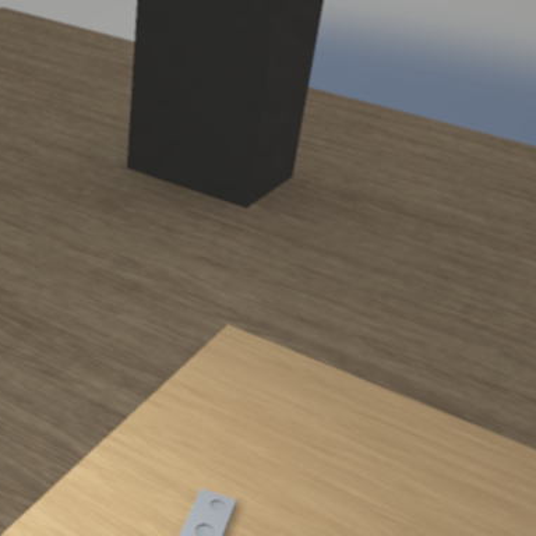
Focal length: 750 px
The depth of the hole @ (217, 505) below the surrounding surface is 3mm.
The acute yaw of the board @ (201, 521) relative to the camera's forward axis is 10°.
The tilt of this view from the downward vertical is 61°.
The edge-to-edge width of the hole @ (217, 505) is 16mm.
